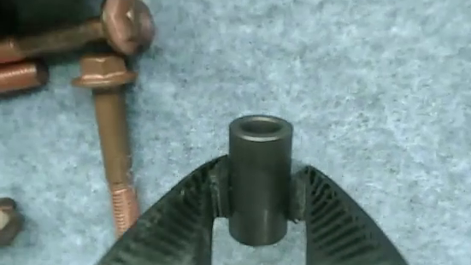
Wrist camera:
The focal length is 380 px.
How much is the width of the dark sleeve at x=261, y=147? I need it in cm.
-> 1.8cm
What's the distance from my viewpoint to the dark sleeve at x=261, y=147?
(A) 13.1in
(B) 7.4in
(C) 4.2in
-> C
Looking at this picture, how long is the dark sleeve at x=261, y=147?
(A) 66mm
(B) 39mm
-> B
